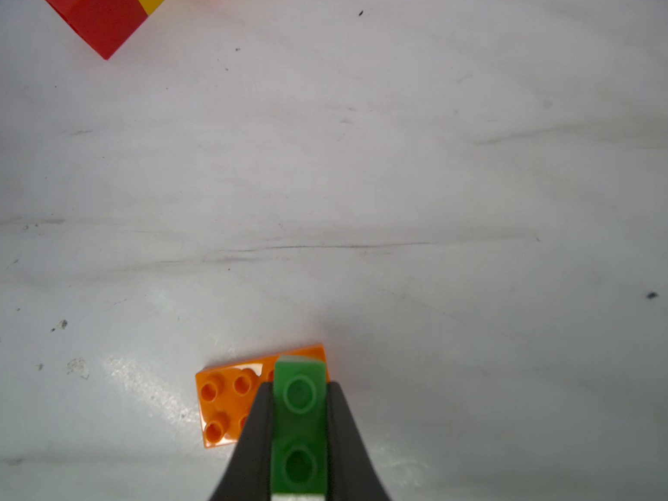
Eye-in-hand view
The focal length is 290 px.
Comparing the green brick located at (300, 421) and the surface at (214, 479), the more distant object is the surface at (214, 479).
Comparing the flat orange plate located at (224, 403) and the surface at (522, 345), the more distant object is the surface at (522, 345).
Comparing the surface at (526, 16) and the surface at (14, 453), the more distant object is the surface at (526, 16).
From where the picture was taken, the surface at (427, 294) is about 16 cm away.
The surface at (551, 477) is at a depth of 15 cm.
